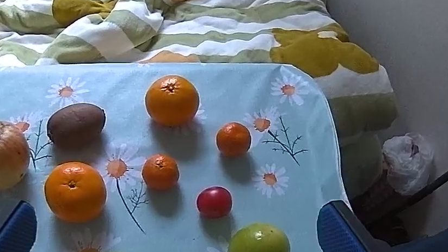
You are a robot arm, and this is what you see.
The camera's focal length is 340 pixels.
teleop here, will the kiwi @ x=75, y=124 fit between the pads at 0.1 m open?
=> Yes
